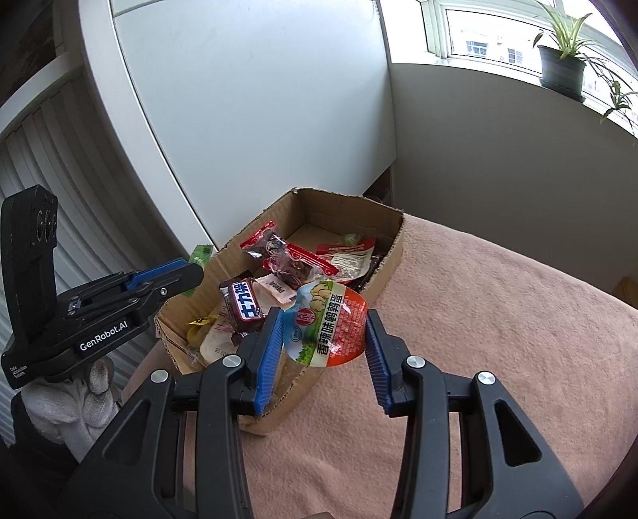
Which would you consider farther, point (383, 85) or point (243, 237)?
point (383, 85)

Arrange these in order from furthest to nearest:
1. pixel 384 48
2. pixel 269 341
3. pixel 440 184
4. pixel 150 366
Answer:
1. pixel 440 184
2. pixel 384 48
3. pixel 150 366
4. pixel 269 341

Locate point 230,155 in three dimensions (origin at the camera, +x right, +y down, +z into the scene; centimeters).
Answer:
(-12.1, -13.0, 29.9)

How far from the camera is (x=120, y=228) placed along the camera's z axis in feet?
0.986

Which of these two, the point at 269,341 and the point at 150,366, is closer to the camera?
the point at 269,341

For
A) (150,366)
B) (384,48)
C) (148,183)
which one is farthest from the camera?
(384,48)

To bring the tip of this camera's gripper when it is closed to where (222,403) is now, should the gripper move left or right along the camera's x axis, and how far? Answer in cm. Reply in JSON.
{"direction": "left", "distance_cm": 2.8}

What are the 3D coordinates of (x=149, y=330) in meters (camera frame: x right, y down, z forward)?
(-0.344, 0.159, 0.391)

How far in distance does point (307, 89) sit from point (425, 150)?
1.446ft

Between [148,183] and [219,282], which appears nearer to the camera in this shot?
[148,183]

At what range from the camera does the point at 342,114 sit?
45.5 centimetres

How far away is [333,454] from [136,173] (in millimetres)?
330

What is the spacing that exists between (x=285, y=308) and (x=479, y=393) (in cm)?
19.1

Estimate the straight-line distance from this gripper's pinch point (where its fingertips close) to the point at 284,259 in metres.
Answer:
0.124

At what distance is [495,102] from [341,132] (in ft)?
1.363

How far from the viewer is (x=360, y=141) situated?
0.540 metres

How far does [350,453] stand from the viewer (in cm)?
14.9

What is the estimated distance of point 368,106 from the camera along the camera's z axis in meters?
0.516

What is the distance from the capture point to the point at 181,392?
0.199 feet

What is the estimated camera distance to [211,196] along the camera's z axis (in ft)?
0.984

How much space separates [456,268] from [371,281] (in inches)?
5.14

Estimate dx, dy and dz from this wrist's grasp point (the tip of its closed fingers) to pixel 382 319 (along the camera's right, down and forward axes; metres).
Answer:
(0.062, 0.032, 0.107)

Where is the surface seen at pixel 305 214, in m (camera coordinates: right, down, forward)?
(-0.021, -0.054, 0.355)

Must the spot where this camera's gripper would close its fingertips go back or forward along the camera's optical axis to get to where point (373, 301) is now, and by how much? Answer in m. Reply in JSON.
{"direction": "forward", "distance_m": 0.113}

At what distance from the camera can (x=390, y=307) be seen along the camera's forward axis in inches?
9.64

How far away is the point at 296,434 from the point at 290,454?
2.0 cm

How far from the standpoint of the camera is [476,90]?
0.422 metres
